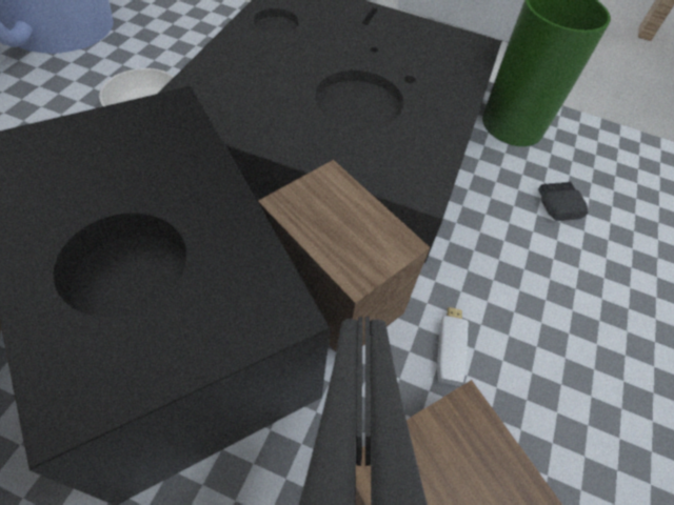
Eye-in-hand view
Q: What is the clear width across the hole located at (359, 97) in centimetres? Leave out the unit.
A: 5
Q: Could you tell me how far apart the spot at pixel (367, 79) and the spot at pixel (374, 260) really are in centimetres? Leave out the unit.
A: 16
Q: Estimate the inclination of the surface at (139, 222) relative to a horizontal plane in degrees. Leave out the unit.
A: 90
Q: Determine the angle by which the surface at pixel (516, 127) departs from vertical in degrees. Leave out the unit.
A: 2
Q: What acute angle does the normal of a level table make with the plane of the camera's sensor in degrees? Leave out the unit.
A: 56
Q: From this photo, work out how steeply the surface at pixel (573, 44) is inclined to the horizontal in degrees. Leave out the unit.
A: 90
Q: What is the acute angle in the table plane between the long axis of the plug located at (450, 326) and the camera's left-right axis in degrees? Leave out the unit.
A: 79
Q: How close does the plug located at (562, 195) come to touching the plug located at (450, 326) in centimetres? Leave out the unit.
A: 10
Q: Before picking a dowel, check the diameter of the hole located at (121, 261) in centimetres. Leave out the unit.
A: 4
